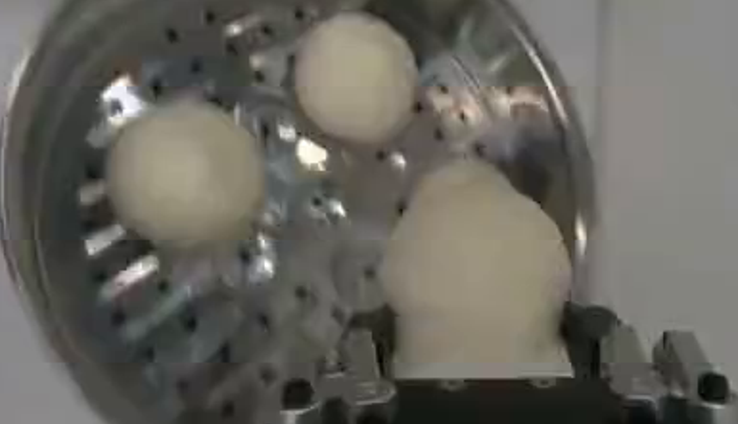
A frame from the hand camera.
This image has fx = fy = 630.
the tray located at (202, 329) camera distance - 34.5 cm
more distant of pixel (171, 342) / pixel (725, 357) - pixel (725, 357)
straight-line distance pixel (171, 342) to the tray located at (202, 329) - 1.6 cm
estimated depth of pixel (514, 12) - 36.6 cm
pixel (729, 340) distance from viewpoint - 41.9 cm
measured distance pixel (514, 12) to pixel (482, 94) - 5.9 cm
